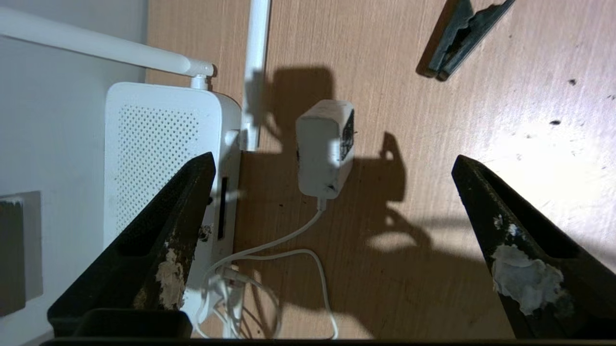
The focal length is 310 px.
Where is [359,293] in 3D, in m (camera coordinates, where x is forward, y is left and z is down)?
(0.264, -0.044, 0.098)

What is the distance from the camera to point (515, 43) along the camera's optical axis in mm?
208

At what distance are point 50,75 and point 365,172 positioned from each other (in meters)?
0.258

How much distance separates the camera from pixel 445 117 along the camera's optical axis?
228mm

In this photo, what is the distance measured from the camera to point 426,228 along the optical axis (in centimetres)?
24.0

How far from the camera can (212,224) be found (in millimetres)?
265

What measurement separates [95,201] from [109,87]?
4.27 inches

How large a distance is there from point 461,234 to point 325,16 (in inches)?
7.94

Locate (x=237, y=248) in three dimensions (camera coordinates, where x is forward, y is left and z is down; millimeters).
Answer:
(300, 67, 69)

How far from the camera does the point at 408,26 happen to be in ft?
0.757

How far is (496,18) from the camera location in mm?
199

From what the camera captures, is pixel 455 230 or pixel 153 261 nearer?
pixel 153 261

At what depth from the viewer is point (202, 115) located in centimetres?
24.4

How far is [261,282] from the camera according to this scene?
29.6 centimetres

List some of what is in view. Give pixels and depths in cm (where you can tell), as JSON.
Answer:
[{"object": "table", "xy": [457, 201]}, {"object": "adapter", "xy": [324, 147], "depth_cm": 19.7}, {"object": "router", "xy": [159, 144], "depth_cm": 25.7}]

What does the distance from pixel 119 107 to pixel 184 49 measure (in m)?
0.084

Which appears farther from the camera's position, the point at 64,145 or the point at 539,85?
the point at 64,145

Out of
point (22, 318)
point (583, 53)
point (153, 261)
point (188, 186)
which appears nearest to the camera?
point (153, 261)
